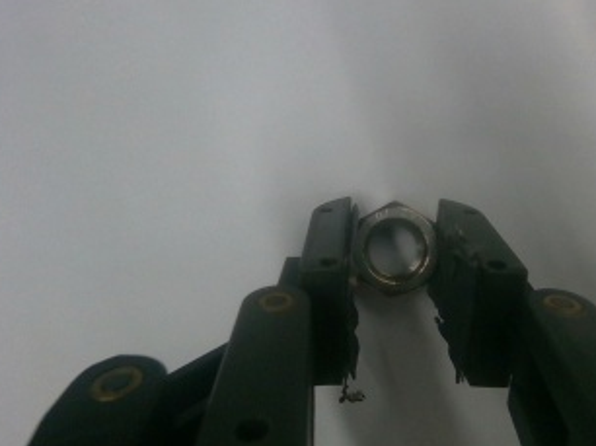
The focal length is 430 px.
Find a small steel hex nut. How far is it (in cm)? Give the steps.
Position in the image: (394, 217)
Opposite edges: (395, 203), (395, 293)
Apparent size = 293 - 203 = 90 px
Actual size ≈ 2.0 cm
Distance = focal length · actual size / apparent size = 430 · 2.0 / 90 = 9.6 cm
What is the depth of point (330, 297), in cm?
7.5
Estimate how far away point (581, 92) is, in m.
0.114
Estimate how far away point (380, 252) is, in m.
0.091
